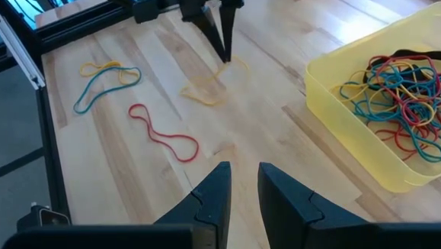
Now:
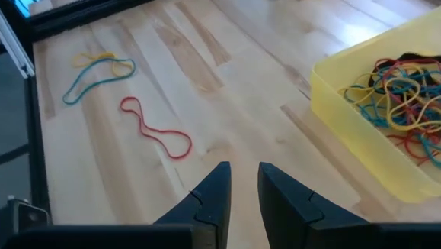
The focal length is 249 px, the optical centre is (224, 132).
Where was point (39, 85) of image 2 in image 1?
[50, 96]
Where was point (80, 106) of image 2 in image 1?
[90, 115]
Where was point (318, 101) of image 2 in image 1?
[316, 102]
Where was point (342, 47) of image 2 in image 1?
[338, 46]
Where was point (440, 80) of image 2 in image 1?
[430, 76]
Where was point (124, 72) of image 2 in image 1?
[131, 80]
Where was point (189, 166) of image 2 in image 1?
[197, 167]
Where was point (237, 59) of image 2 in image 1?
[237, 63]
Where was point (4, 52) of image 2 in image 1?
[15, 65]
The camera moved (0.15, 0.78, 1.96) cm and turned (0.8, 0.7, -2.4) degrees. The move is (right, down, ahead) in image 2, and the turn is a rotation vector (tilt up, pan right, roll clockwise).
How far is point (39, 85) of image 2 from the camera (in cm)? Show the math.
In image 1: (50, 96)
Lens distortion: small
With the camera's turn undone = (50, 96) rotated by (-0.8, -0.7, 2.4) degrees = (47, 92)
Disparity in x = 47 - 39 = 8 px, too small to triangulate
Depth ≈ 42.4 cm
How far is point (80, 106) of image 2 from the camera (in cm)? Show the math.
In image 1: (90, 115)
Lens distortion: small
With the camera's turn undone = (90, 115) rotated by (-0.8, -0.7, 2.4) degrees = (87, 113)
Disparity in x = 87 - 80 = 7 px, too small to triangulate
Depth ≈ 38.6 cm
